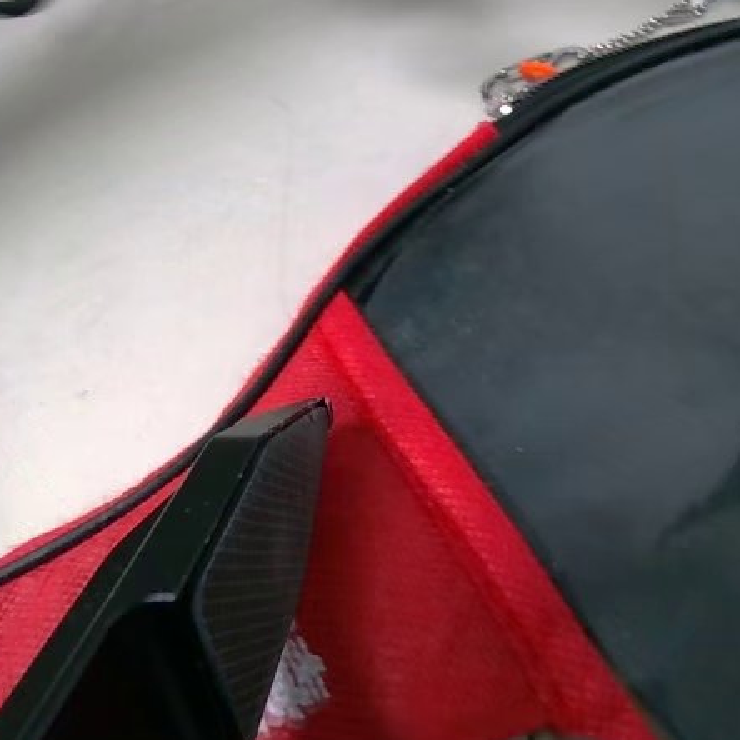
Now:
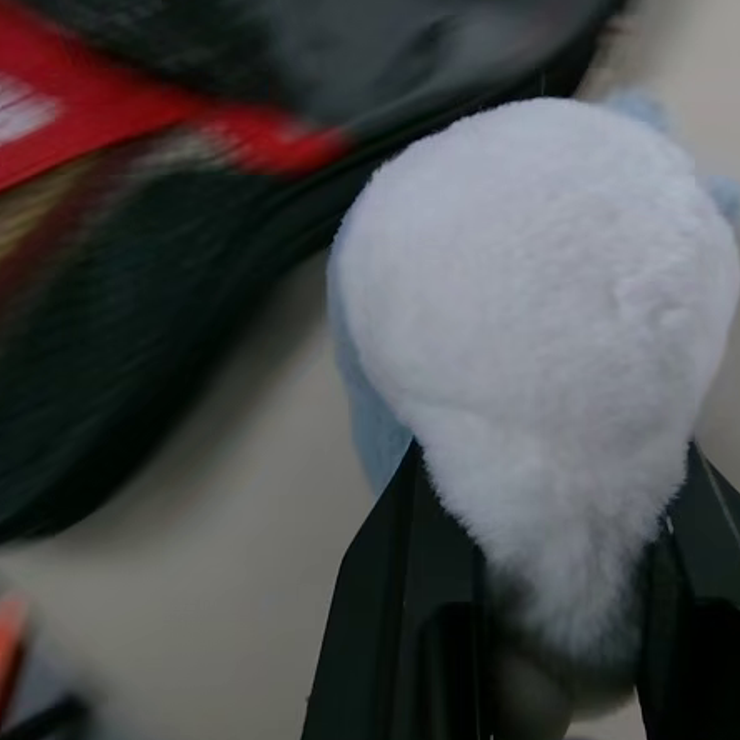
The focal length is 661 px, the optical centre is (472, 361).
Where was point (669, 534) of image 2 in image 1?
on the gripper
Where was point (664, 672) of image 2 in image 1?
on the gripper
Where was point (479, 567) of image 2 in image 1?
on the gripper
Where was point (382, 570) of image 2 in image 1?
on the gripper
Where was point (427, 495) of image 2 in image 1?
on the gripper
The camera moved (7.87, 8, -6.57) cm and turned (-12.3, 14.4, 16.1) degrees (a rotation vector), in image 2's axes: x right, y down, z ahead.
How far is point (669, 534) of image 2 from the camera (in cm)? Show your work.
In image 1: it moves with the camera, so can't triangulate
Estimated depth ≈ 6.2 cm
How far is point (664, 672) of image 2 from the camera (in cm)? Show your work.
In image 1: it moves with the camera, so can't triangulate
Estimated depth ≈ 6.3 cm
